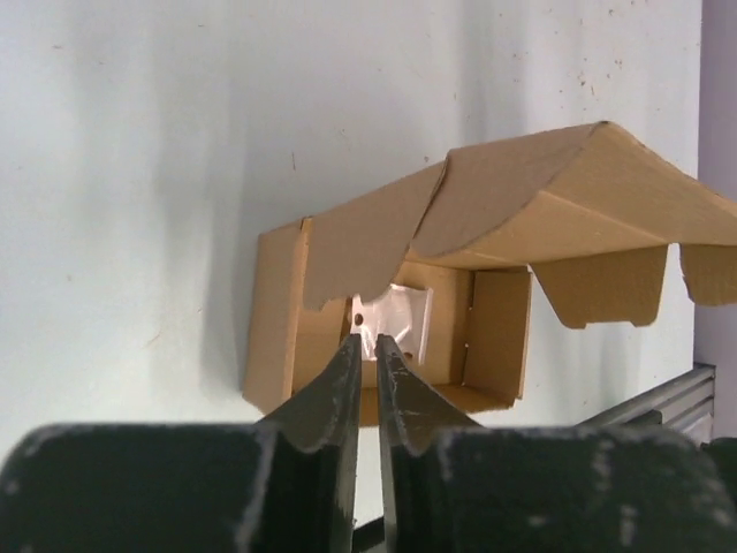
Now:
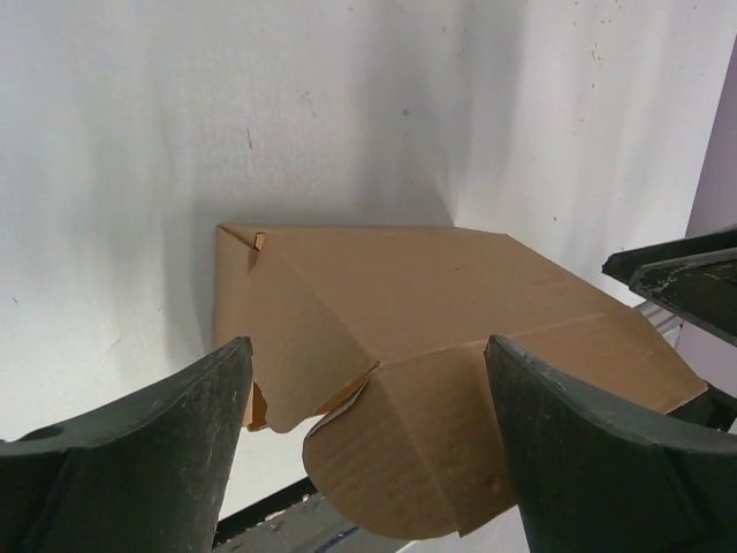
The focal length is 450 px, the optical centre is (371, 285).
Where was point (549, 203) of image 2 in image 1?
hidden
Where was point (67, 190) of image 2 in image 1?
[135, 181]
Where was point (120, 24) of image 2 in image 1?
[200, 55]
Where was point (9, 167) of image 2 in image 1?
[92, 154]
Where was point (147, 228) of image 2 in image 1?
[198, 228]
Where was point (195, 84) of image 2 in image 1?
[252, 110]
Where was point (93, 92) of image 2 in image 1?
[171, 103]
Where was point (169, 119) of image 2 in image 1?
[229, 134]
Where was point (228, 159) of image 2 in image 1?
[274, 176]
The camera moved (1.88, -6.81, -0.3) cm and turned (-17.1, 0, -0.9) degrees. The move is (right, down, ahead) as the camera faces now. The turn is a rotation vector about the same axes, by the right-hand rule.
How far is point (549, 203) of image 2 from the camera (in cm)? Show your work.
In image 1: hidden, so can't triangulate
Depth by eye ≈ 39.7 cm
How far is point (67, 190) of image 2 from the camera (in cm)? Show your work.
In image 1: (135, 181)
Lens distortion: small
With the camera's turn undone = (135, 181) rotated by (17.1, 0, 0.9) degrees = (108, 20)
Disparity in y = 20 - 190 = -170 px
Pixels from centre = 20 - 285 = -265 px
Depth = (focal length · move down - pixels from centre · move ahead) / disparity = (450 · (-6.81) - (-265) · (-0.3)) / (-170) = (-3064.5 - 79.5) / (-170) = -3144 / (-170) = 18.5 cm
